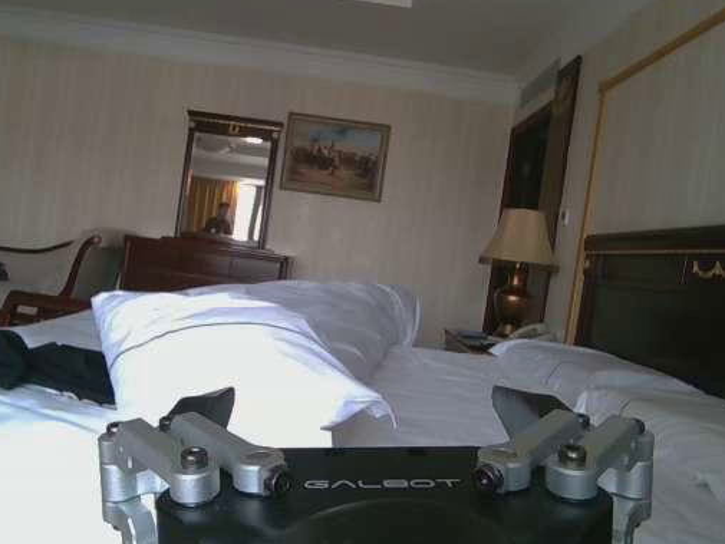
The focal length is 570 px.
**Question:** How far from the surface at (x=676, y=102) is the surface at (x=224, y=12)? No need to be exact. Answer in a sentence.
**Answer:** distance from the surface at (x=224, y=12) to the surface at (x=676, y=102) is roughly 2.9 metres

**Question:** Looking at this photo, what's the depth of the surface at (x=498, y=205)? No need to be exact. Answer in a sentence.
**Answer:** The depth of the surface at (x=498, y=205) is 4.5 metres.

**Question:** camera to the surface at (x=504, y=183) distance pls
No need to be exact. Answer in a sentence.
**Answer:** The distance from the camera to the surface at (x=504, y=183) is 4.4 metres.

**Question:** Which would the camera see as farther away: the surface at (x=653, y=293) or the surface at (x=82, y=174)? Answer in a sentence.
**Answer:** Ranking the surface at (x=653, y=293) and the surface at (x=82, y=174) by depth, the farther comes out as the surface at (x=82, y=174).

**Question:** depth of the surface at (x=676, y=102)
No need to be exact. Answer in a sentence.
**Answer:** The camera is separated from the surface at (x=676, y=102) by 2.3 metres.

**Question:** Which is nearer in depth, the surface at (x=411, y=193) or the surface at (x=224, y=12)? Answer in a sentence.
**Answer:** Between the surface at (x=411, y=193) and the surface at (x=224, y=12), the one that comes first in depth is the surface at (x=224, y=12).

